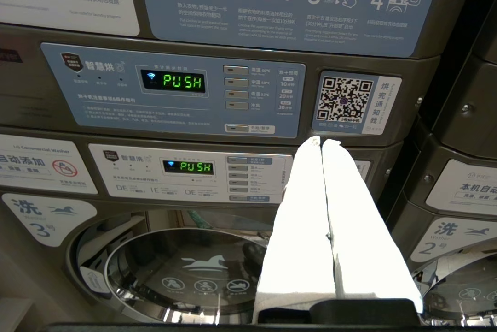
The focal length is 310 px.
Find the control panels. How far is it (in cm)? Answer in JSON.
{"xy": [174, 89], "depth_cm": 35.2}
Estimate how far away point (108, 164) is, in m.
0.43
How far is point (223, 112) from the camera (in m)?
0.38
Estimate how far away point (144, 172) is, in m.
0.44
